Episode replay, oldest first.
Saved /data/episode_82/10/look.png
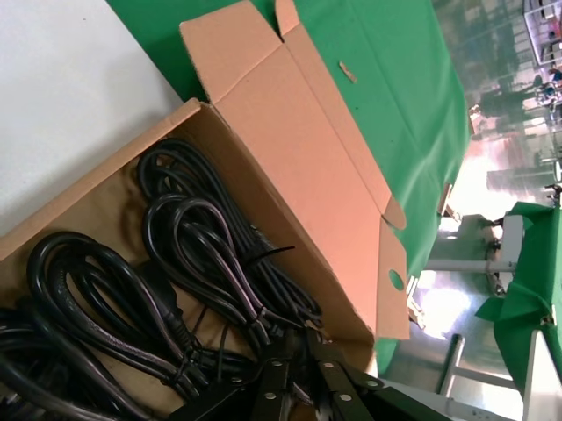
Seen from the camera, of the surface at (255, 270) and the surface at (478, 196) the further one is the surface at (478, 196).
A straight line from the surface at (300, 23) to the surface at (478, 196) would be 3210 mm long.
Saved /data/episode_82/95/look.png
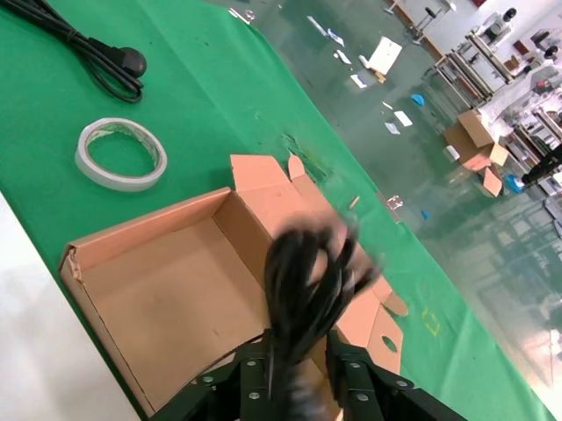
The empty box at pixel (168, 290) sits 327 mm from the camera.
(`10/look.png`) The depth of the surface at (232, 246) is 221 mm.
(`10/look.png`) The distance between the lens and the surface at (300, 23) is 358 mm.
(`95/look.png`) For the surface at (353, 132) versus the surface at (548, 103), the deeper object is the surface at (548, 103).
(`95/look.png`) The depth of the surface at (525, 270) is 3368 mm.
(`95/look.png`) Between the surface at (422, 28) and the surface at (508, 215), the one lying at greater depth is the surface at (422, 28).
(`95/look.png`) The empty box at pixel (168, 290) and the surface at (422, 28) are 6485 mm apart.
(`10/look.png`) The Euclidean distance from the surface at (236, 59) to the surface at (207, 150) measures 74 mm.
